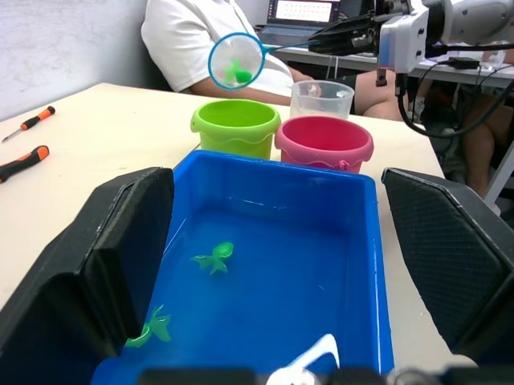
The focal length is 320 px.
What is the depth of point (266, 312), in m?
0.248
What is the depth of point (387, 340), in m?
0.168
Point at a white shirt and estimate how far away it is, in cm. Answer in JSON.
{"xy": [181, 30], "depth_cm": 79.8}
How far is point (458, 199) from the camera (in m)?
0.068
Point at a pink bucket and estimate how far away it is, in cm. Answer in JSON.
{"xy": [325, 142], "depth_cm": 40.7}
